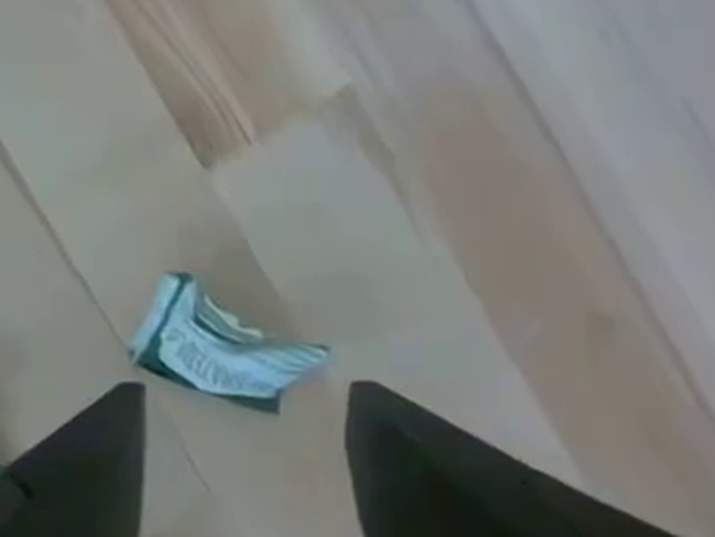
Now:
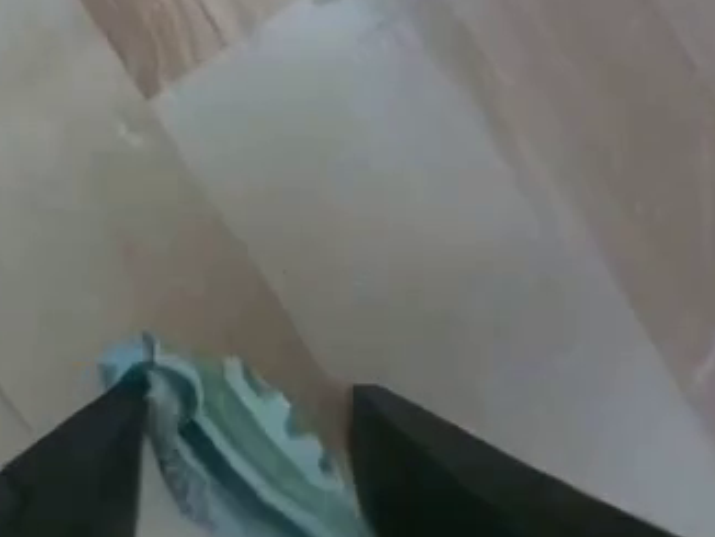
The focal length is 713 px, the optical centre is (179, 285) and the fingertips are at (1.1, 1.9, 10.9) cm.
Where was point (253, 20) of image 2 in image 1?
[266, 132]
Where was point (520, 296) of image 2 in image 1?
[414, 294]
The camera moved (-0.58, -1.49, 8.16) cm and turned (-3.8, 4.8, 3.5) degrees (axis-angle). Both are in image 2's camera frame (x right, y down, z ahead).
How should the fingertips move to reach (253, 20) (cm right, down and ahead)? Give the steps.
Match in image 1: (266, 132)
Lens distortion: small
Corrected for the turn = (266, 132) rotated by (3.8, -4.8, -3.5) degrees = (196, 80)
Disparity in y = 80 - 20 = 60 px
Pixels from centre = 80 - 285 = -205 px
Depth = (focal length * move down - pixels from centre * move ahead) / disparity = (713 * (-1.49) - (-205) * 8.16) / 60 = (-1062.37 - (-1672.8)) / 60 = 610.43 / 60 = 10.2 cm
Right of the camera = (x - centre x) * depth / focal length = (253 - 179) * 10.2 / 713 = 1.1 cm
Down from the camera = (y - centre y) * depth / focal length = (20 - 285) * 10.2 / 713 = -3.8 cm
Offset = (right, down, depth) - fingertips = (1.1, -3.8, 10.2) - (1.1, 1.9, 10.9) = (0.0, -5.7, -0.7) cm
Between the fingers? no
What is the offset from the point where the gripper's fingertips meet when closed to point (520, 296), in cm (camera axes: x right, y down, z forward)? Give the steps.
Match in image 1: (414, 294)
Lens distortion: small
Corrected for the turn = (414, 294) rotated by (3.8, -4.8, -3.5) degrees = (349, 235)
Disparity in x = 349 - 520 = -171 px
Pixels from centre = 349 - 179 = 170 px
Depth = (focal length * move right - pixels from centre * move ahead) / disparity = (713 * (-0.58) - 170 * 8.16) / (-171) = (-413.54 - 1387.2) / (-171) = -1800.74 / (-171) = 10.5 cm
Right of the camera = (x - centre x) * depth / focal length = (520 - 179) * 10.5 / 713 = 5.0 cm
Down from the camera = (y - centre y) * depth / focal length = (296 - 285) * 10.5 / 713 = 0.2 cm
Offset = (right, down, depth) - fingertips = (5.0, 0.2, 10.5) - (1.1, 1.9, 10.9) = (3.9, -1.7, -0.4) cm
Between the fingers? maybe
